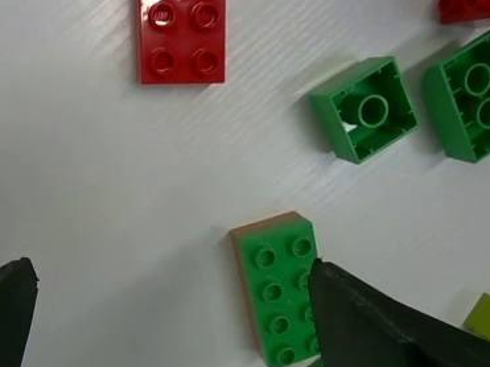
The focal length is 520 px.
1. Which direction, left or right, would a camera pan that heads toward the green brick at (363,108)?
right
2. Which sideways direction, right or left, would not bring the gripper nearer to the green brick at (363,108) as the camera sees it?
left
